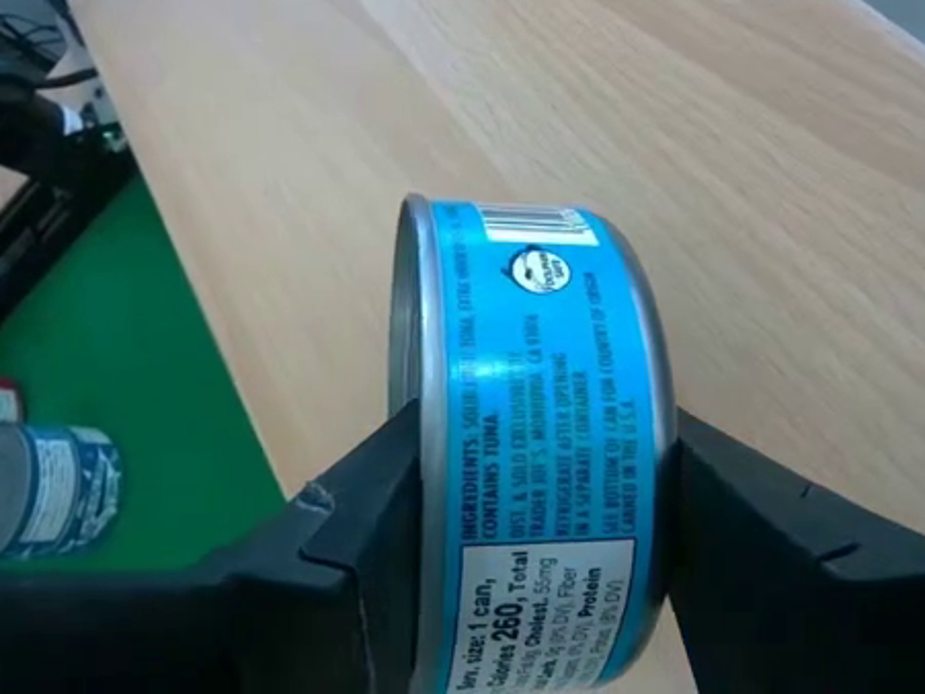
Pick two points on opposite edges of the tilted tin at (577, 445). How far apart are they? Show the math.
True size ~ 3.3 cm
Edges: (421, 445), (673, 445)
Size in the image = 673 - 421 = 252 px
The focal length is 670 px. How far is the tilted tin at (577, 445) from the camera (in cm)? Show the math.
Distance = focal length * true size / size in the image = 670 * 3.3 / 252 = 8.8 cm
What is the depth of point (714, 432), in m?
0.092
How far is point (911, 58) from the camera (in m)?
0.139
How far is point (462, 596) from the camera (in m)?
0.084
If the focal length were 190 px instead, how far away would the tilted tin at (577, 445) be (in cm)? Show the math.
Distance = focal length * true size / size in the image = 190 * 3.3 / 252 = 2.5 cm
